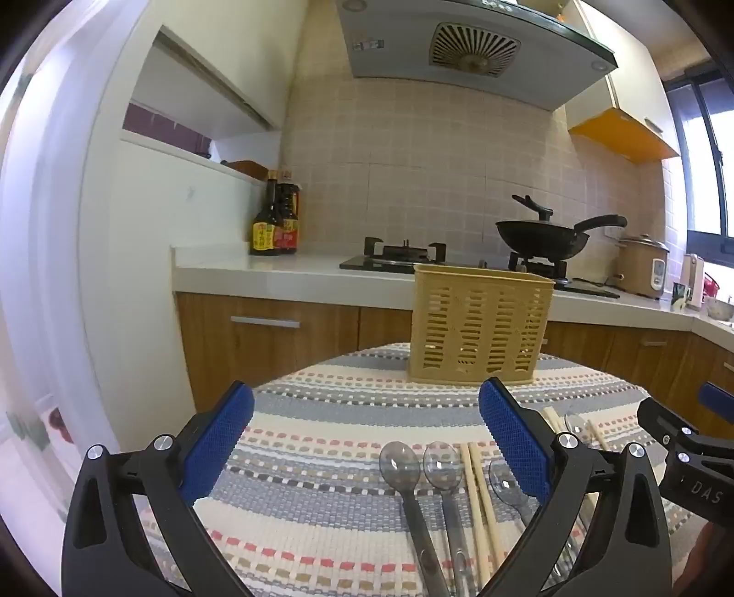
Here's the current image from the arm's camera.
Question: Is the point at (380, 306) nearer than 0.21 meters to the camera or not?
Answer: nope

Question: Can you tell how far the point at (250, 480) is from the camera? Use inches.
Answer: about 7.1 inches

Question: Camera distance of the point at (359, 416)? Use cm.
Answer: about 28.1 centimeters

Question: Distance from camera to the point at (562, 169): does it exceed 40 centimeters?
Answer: yep

